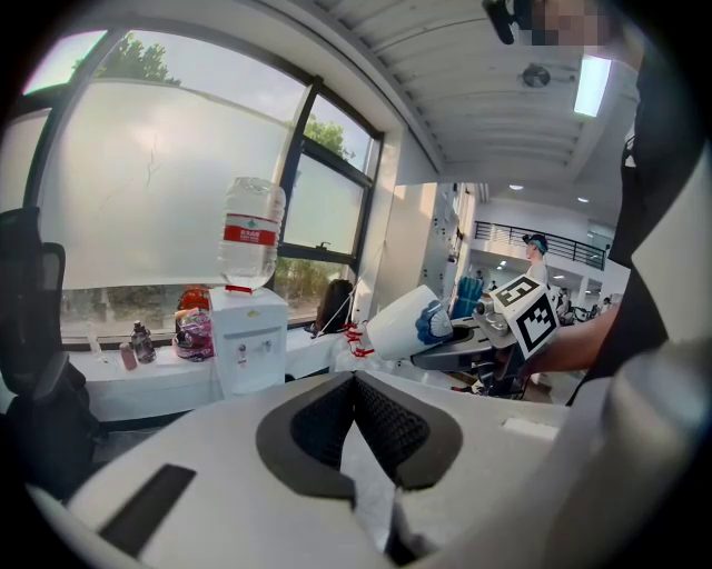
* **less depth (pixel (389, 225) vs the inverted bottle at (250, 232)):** the inverted bottle at (250, 232)
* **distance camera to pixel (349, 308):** 1.49 m
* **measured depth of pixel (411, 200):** 1.39 m
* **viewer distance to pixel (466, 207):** 5.59 m
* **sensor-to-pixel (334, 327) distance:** 1.44 m
